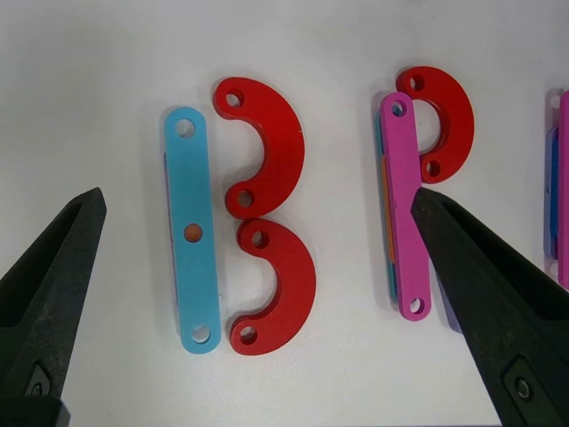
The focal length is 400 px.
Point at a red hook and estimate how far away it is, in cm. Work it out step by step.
Pixel: (423, 81)
Endpoints: (425, 66), (455, 171)
Apparent span = sqrt((455 - 425)**2 + (171 - 66)**2) = 109 px
Real span ~ 6.4 cm
Depth = focal length * real span / apparent span = 400 * 6.4 / 109 = 23.5 cm
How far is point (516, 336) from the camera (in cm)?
7.7
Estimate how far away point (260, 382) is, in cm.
21.5
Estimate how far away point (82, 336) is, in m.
0.191
